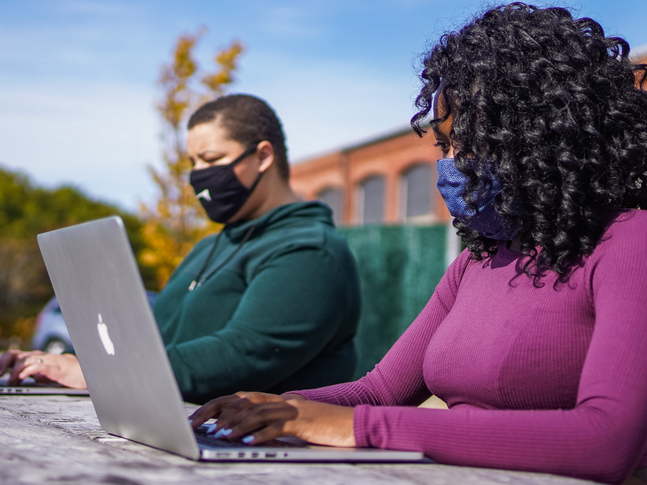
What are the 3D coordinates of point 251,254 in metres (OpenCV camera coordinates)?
(-0.26, 0.05, 2.63)

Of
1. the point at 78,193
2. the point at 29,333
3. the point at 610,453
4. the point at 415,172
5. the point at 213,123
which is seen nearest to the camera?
the point at 610,453

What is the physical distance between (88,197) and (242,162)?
48.2 m

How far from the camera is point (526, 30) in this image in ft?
5.27

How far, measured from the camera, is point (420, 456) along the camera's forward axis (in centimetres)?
118

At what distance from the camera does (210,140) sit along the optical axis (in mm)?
2979

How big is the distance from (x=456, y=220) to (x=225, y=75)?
764cm

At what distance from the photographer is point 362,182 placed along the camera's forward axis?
21837mm

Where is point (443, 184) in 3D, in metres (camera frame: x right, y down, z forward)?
(0.27, -0.13, 1.65)

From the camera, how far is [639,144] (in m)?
1.49

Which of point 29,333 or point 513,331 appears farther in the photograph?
point 29,333

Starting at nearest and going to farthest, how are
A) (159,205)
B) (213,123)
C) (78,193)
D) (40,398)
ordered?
(40,398) → (213,123) → (159,205) → (78,193)

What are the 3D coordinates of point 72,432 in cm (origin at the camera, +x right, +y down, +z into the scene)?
(-49, 37, 140)

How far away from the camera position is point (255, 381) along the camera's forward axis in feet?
7.54

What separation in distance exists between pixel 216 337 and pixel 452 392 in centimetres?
94

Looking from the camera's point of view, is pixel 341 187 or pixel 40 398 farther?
pixel 341 187

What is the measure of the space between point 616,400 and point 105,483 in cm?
78

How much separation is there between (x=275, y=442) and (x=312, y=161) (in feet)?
73.0

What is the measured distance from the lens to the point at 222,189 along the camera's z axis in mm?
2960

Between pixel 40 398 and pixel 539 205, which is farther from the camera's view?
pixel 40 398

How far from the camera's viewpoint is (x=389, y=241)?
867cm

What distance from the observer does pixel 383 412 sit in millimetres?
1240

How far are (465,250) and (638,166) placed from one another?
1.56ft
